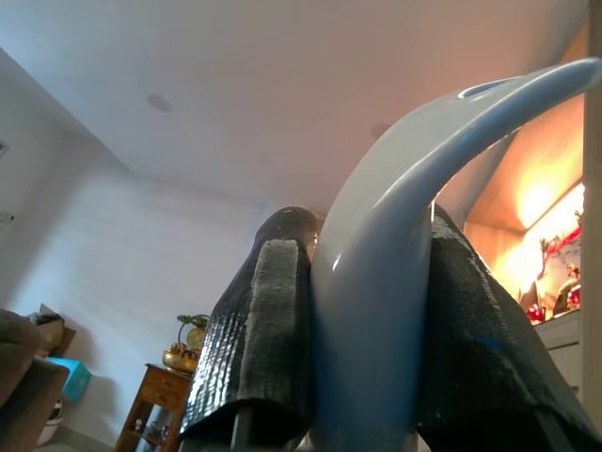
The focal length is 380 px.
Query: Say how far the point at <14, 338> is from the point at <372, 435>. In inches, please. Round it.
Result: Around 40 in, point to point.
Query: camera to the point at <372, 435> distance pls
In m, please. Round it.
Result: That's 0.06 m.
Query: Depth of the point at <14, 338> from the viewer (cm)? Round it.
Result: 83 cm, roughly.
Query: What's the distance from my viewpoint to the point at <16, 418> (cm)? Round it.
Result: Maybe 83 cm.
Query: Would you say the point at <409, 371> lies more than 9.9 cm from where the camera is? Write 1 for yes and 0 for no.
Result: 0
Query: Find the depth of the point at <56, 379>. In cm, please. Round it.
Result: Roughly 90 cm.
